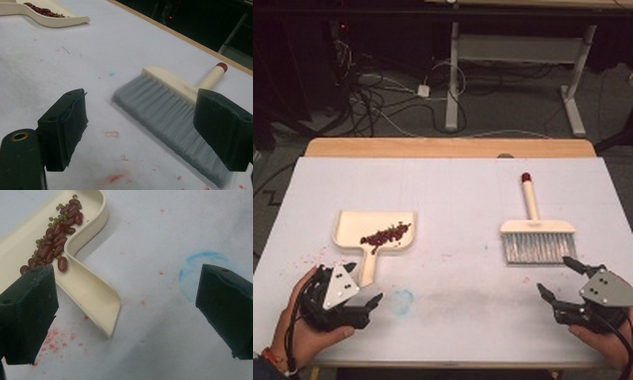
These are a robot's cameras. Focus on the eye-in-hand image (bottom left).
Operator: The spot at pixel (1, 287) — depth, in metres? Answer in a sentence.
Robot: The spot at pixel (1, 287) is at a depth of 0.191 m.
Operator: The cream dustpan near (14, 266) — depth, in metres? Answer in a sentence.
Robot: Looking through the camera, the cream dustpan near (14, 266) is about 0.202 m away.
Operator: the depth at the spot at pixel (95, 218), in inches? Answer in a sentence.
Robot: Seen from the camera, the spot at pixel (95, 218) lies at a depth of 7.3 in.
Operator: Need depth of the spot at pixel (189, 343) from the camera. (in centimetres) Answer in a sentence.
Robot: The range from the camera to the spot at pixel (189, 343) is 13.2 cm.
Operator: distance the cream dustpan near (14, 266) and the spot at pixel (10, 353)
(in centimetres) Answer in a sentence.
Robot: As the crow flies, the cream dustpan near (14, 266) to the spot at pixel (10, 353) is 15.3 cm.
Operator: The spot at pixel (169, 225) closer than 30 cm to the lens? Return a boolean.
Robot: true
